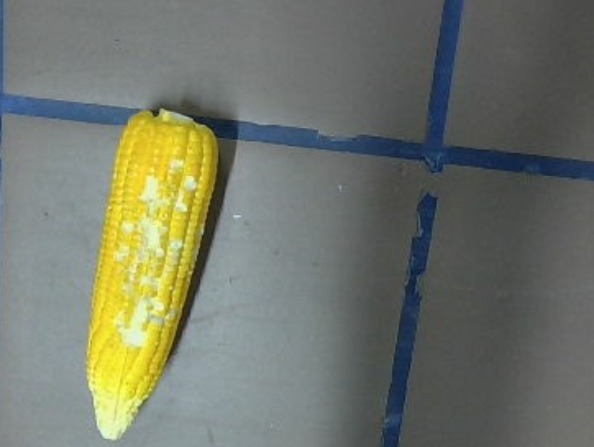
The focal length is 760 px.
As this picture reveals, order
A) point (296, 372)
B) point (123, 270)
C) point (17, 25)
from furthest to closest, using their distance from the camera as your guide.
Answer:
1. point (296, 372)
2. point (17, 25)
3. point (123, 270)

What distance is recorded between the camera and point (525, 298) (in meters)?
0.418

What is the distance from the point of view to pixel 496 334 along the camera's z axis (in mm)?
423

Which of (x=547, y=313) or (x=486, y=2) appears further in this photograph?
(x=547, y=313)

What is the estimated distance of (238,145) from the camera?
16.11 inches

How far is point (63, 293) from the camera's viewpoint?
429 millimetres

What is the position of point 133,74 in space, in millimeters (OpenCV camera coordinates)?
(-86, -78, 404)

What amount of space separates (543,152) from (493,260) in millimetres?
63

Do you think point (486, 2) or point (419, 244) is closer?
point (486, 2)

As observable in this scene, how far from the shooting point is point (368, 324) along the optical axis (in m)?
0.425

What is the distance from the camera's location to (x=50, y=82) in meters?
0.406

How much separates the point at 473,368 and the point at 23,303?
25.8 cm

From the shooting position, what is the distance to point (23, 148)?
41.4 cm

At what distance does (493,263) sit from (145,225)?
0.187 m

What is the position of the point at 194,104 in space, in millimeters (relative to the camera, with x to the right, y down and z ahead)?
(-54, -63, 406)

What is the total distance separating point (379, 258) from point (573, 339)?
11.7cm

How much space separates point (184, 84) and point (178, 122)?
4.0cm

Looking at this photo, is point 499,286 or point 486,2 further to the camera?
point 499,286

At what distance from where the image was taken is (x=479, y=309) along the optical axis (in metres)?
0.420

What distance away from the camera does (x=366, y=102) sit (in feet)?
1.316

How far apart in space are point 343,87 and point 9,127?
18.1 centimetres

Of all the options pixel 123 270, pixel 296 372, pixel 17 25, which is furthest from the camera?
pixel 296 372

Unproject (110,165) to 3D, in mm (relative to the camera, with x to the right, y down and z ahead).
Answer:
(-101, -32, 414)
